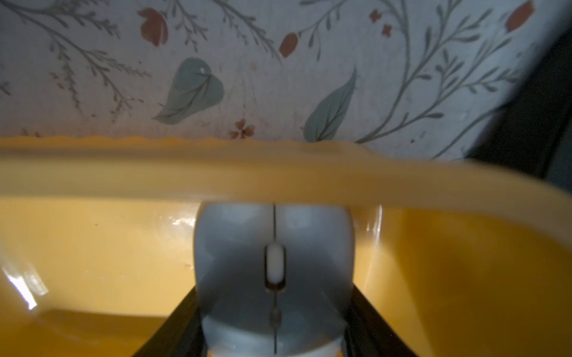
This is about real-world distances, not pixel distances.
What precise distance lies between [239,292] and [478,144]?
0.121 meters

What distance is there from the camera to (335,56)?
8.3 cm

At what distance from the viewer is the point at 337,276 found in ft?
0.219

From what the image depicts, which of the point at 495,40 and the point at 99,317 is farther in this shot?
the point at 99,317

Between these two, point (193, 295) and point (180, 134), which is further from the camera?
point (180, 134)

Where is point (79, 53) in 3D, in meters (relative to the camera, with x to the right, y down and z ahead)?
(-0.084, -0.048, 0.085)

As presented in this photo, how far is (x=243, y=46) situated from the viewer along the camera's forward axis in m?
0.083

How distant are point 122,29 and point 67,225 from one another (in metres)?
0.100

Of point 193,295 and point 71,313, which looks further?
point 71,313

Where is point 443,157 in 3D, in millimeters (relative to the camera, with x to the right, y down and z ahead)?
(80, -8, 97)

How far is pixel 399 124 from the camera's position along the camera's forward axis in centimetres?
9.2

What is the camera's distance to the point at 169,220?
0.105m

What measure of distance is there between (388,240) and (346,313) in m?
0.051

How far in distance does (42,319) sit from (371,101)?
0.234m

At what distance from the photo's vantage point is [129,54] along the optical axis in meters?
0.084

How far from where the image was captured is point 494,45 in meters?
0.080

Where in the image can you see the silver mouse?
(273, 247)

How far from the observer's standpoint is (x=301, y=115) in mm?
92
